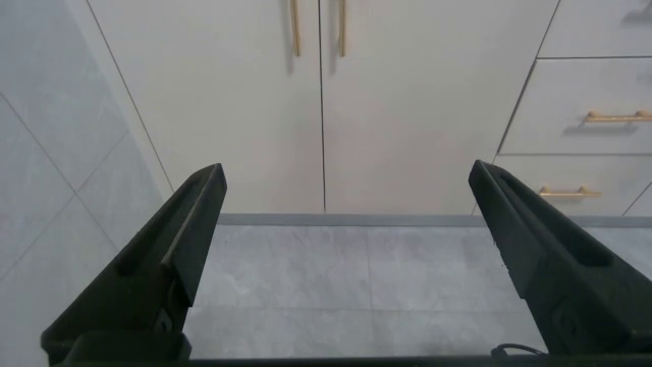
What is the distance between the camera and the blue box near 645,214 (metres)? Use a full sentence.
The camera can't see the blue box from here.
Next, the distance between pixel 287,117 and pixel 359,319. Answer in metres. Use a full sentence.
The segment joining pixel 287,117 and pixel 359,319 has a length of 0.498 metres.
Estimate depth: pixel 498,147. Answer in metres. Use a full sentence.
From the lens, pixel 498,147 is about 0.731 metres away.
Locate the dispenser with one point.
I can't see the dispenser here.
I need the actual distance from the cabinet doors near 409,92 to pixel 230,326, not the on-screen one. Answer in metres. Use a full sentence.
As the crow flies, the cabinet doors near 409,92 to pixel 230,326 is 0.654 metres.
